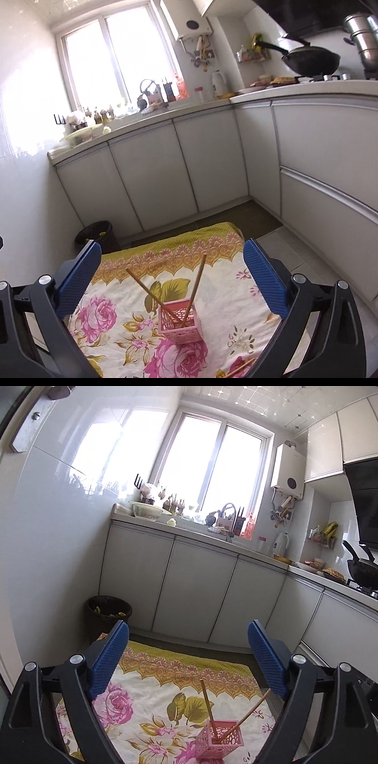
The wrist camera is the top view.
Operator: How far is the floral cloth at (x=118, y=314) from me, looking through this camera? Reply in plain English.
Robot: The photo places the floral cloth at (x=118, y=314) at a depth of 39.2 centimetres.
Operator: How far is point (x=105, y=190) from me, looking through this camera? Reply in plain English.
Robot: The photo places point (x=105, y=190) at a depth of 103.7 centimetres.
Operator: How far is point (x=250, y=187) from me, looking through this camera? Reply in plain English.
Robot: The photo places point (x=250, y=187) at a depth of 125.0 centimetres.
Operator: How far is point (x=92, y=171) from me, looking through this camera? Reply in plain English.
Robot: The photo places point (x=92, y=171) at a depth of 97.9 centimetres.
